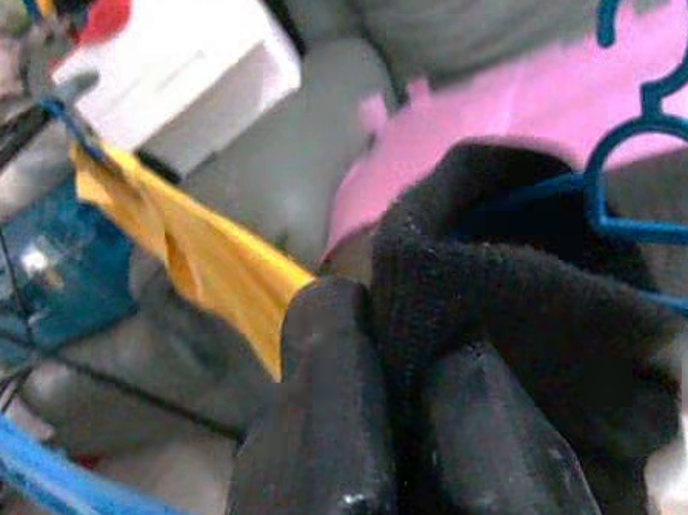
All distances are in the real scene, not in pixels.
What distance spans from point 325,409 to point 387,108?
108.5 cm

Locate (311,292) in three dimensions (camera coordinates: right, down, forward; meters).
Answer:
(-0.004, 0.005, 0.084)

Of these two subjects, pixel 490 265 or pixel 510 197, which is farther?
pixel 510 197

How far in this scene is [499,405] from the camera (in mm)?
62

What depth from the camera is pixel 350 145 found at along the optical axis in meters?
1.043

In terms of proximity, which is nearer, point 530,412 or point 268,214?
point 530,412

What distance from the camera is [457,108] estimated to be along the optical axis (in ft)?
3.163

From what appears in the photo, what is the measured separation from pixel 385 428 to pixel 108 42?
1111 mm

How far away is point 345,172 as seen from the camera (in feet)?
3.271

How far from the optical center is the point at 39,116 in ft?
2.273

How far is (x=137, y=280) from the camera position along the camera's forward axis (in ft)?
3.452

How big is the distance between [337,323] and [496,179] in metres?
0.045

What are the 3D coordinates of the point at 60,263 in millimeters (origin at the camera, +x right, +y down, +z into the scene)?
(-496, 11, 1081)

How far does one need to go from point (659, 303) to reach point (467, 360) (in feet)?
0.149

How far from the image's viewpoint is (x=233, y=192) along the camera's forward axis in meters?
0.918

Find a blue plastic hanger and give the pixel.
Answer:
(668, 146)

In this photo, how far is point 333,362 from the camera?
6.7cm

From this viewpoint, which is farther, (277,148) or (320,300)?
(277,148)
